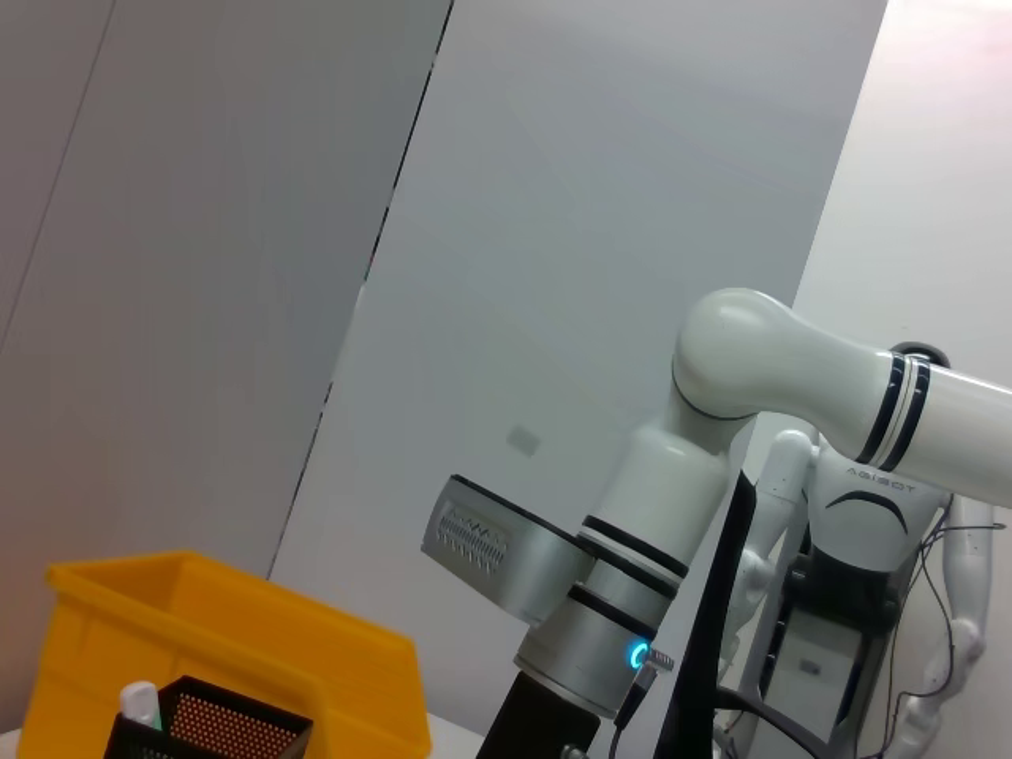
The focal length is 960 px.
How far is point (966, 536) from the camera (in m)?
2.15
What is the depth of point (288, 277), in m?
0.82
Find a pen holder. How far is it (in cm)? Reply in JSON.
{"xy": [207, 732], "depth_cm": 48.2}
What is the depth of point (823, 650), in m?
2.40
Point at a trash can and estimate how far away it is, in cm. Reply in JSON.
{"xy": [239, 649], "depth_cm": 51.9}
